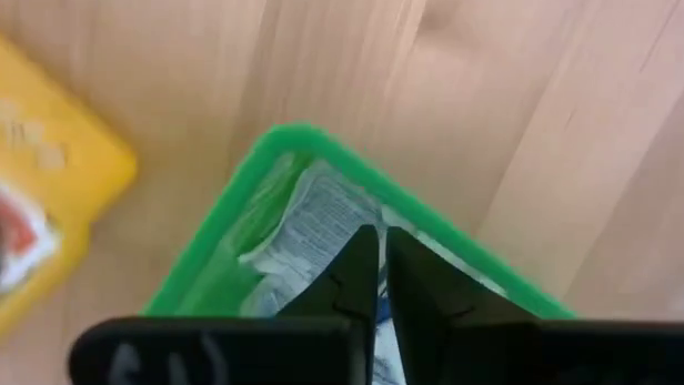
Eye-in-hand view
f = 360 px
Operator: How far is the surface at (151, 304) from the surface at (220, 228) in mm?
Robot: 39mm
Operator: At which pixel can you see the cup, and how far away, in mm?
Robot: not in this picture
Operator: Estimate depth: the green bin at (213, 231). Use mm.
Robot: 124mm
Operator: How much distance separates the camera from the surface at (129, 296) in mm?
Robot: 128mm
